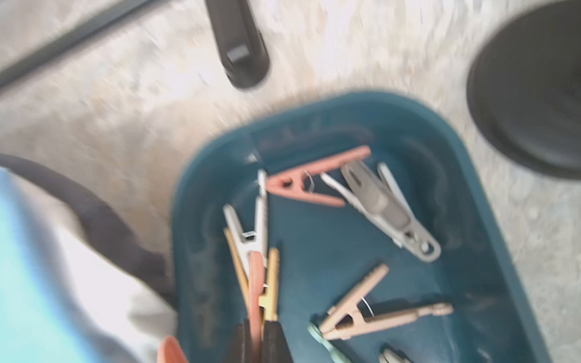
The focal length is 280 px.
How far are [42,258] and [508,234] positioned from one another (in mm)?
255

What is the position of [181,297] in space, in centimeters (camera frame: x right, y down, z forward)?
(-6.3, 6.2, 15.3)

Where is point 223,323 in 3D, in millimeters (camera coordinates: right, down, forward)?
(-49, 93, 192)

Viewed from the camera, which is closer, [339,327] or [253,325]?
[253,325]

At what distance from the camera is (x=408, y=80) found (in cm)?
22.0

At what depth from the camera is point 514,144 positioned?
0.630 feet

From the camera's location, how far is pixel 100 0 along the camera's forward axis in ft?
0.986

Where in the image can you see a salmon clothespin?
(255, 282)

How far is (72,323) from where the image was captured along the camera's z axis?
0.102 meters

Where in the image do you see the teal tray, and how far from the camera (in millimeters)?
[323,120], 172 millimeters

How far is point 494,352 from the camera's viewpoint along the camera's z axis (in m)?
0.151

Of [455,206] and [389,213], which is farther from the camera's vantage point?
[389,213]

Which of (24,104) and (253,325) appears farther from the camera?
(24,104)

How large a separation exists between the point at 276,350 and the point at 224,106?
205 millimetres

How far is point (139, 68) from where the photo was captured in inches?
10.58

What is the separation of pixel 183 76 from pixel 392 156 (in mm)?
200

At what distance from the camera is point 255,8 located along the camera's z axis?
0.840ft

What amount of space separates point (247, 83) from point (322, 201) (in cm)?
11.5

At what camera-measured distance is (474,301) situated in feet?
0.523
